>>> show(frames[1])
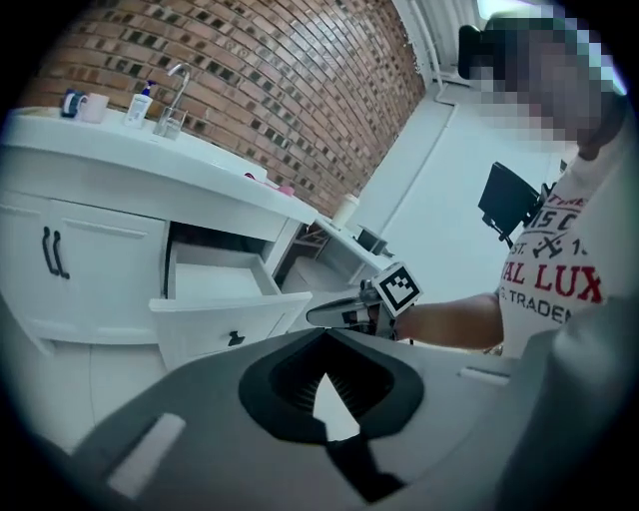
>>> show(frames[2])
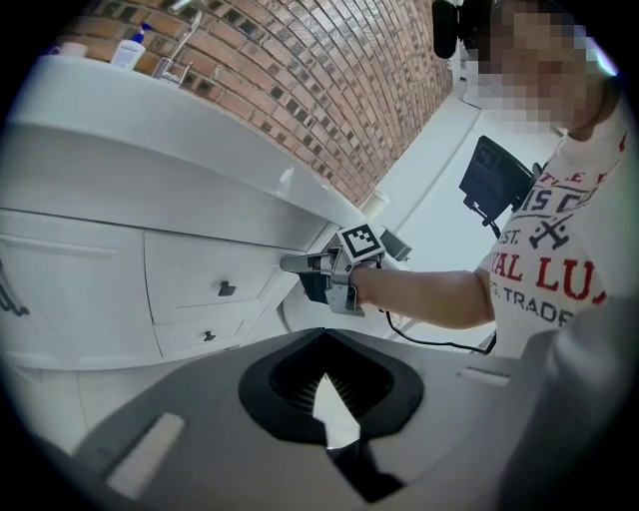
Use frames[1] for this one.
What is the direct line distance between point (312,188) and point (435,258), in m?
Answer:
around 1.26 metres
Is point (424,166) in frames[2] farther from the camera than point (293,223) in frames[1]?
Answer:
yes
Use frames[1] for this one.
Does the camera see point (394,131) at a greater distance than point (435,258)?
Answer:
yes
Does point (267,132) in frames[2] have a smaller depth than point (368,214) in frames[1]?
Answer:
yes
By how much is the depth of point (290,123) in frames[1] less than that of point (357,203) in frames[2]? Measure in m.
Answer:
0.73 metres
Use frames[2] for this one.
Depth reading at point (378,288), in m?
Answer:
around 0.24 metres
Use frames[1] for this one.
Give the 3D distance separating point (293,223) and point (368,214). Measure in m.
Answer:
around 1.28 metres
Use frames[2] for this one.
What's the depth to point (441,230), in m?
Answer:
around 1.13 metres
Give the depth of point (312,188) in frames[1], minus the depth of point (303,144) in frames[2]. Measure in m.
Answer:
0.44 metres
